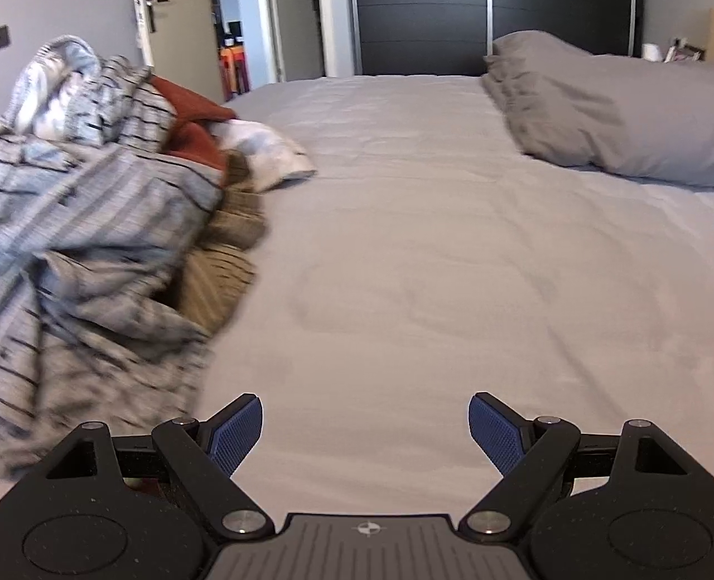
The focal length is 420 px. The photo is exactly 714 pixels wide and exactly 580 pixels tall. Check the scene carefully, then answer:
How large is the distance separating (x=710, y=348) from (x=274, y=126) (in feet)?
3.21

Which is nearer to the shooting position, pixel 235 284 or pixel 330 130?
pixel 235 284

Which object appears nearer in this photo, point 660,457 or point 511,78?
point 660,457

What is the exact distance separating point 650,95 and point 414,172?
1.777ft

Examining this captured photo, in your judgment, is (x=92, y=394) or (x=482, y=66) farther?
(x=482, y=66)

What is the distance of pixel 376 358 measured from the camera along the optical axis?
32.9 centimetres

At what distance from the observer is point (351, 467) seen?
254 millimetres

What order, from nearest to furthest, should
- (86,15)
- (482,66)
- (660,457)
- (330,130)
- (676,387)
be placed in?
1. (660,457)
2. (676,387)
3. (330,130)
4. (86,15)
5. (482,66)

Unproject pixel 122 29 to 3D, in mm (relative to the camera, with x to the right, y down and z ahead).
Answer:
(-1123, -1251, 1462)

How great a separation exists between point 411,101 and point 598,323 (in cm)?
92.6

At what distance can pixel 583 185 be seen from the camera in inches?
23.16

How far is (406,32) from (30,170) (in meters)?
2.42

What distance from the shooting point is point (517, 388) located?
28.9 cm

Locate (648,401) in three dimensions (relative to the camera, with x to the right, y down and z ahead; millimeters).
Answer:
(229, 87, 260)

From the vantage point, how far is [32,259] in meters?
0.26

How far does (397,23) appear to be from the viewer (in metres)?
2.11

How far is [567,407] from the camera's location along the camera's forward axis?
0.27 m

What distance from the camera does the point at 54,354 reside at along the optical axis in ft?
0.91

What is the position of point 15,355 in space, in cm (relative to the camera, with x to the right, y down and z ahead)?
(-28.6, 5.2, 25.8)

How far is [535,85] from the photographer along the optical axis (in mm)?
808

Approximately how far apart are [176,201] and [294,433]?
0.750 ft

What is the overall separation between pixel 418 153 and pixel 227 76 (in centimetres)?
357.8

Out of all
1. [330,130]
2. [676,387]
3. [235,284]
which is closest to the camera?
[676,387]
